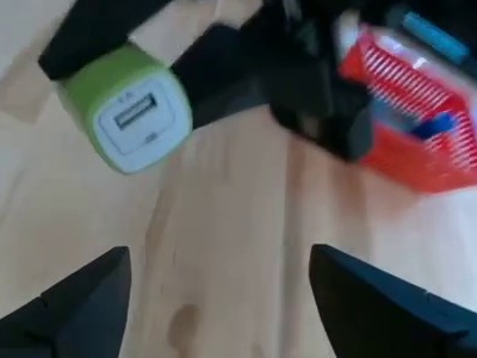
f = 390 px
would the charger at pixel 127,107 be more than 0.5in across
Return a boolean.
true
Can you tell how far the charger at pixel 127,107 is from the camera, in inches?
around 4.0in
